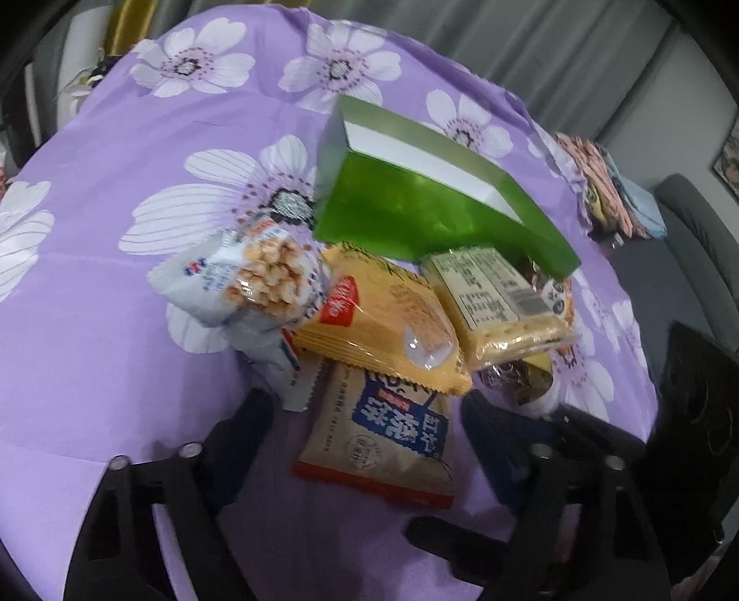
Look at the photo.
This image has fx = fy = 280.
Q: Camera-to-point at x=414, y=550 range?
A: 9.3 centimetres.
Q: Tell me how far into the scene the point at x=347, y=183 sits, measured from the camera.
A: 15.6 centimetres.
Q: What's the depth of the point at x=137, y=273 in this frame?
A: 11.8 centimetres.
